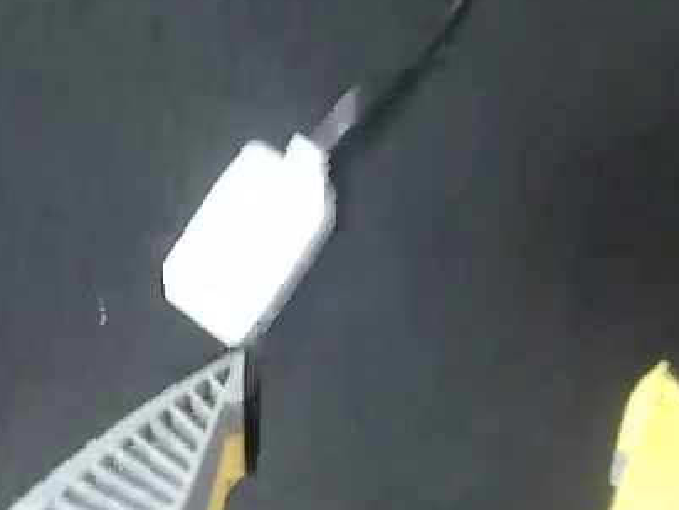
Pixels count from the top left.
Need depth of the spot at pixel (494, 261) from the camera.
Around 217 millimeters.

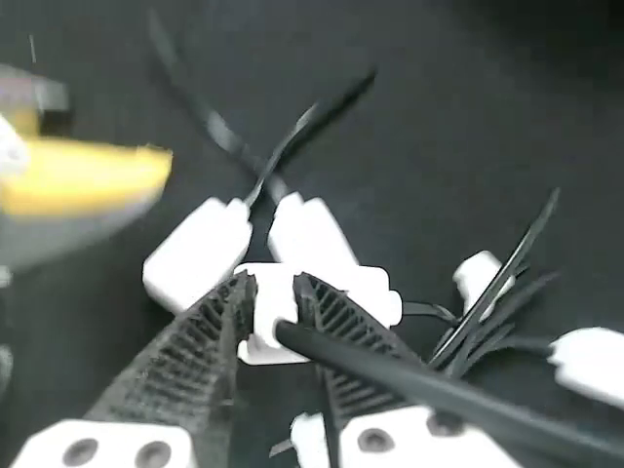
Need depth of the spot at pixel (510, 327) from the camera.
Around 238 millimeters.

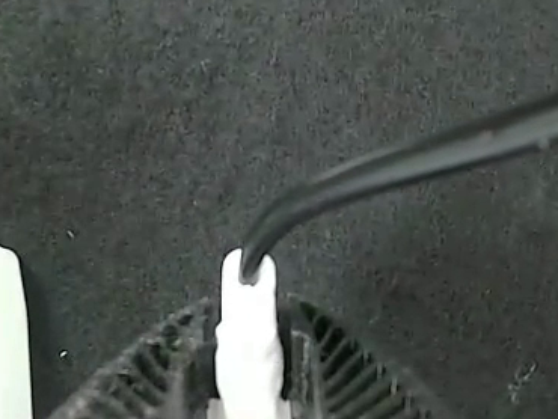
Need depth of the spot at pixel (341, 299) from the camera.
Around 168 millimeters.

